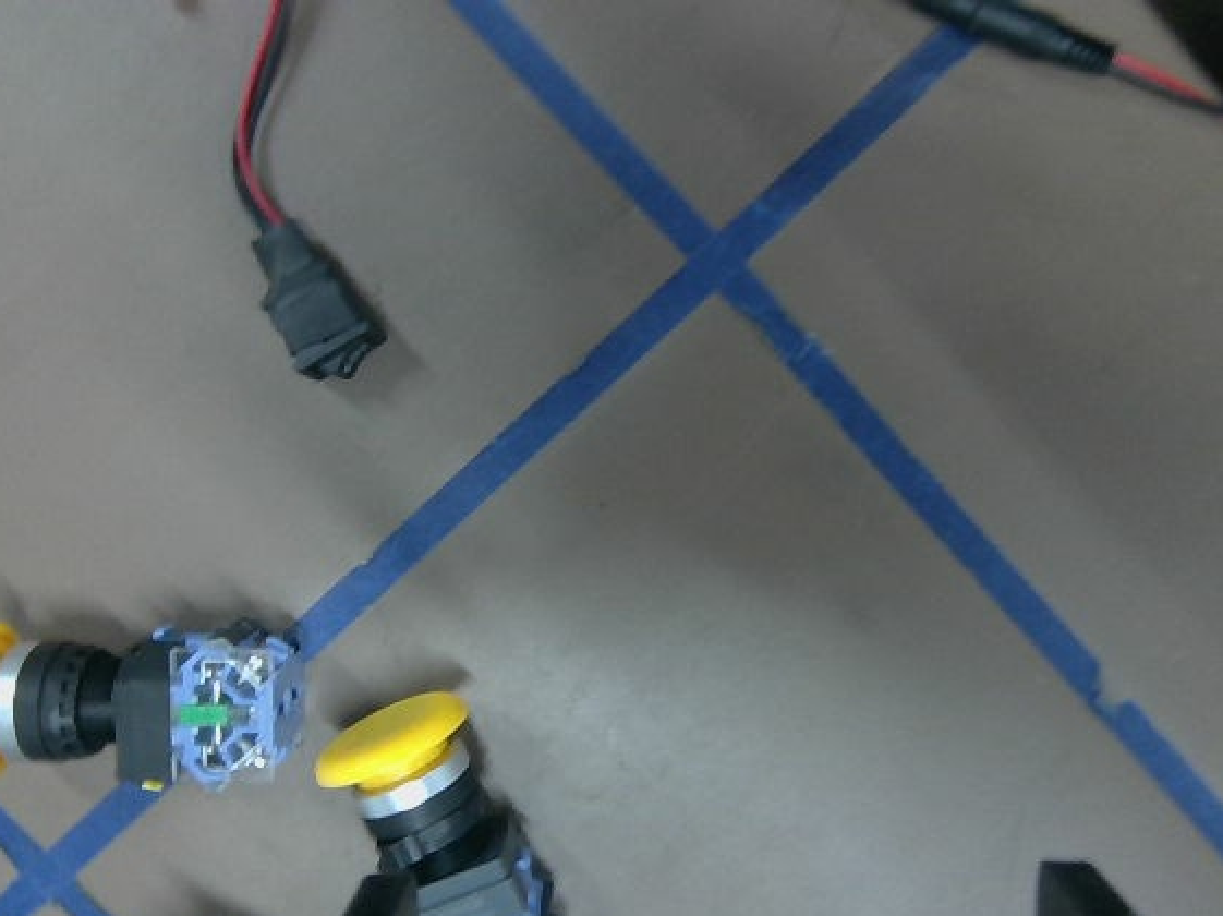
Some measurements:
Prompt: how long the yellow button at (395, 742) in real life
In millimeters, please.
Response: 38

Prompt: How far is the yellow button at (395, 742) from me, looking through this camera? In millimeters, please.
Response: 236

